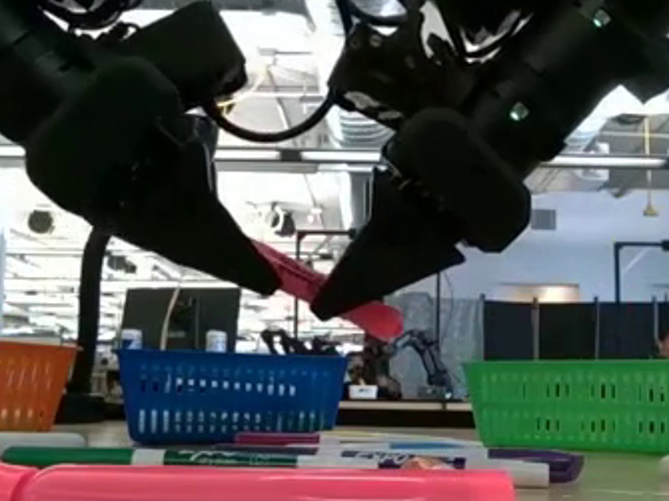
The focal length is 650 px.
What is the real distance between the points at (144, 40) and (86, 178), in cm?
10.3
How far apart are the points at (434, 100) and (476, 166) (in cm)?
7.6
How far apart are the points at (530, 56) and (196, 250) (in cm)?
18.4
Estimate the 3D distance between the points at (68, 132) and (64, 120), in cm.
0.4
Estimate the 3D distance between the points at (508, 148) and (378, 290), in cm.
9.2
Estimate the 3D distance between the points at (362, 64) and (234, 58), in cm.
6.8
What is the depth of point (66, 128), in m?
0.231
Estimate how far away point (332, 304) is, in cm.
32.4
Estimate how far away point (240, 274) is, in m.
0.318
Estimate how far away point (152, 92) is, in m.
0.235
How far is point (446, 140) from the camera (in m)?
0.246
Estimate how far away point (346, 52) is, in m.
0.307
